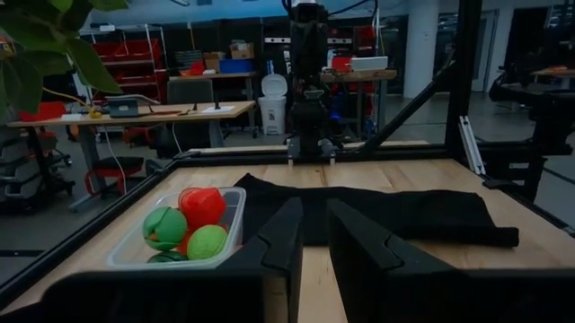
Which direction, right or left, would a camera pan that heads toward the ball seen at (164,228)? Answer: left
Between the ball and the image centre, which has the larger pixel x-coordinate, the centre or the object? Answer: the centre
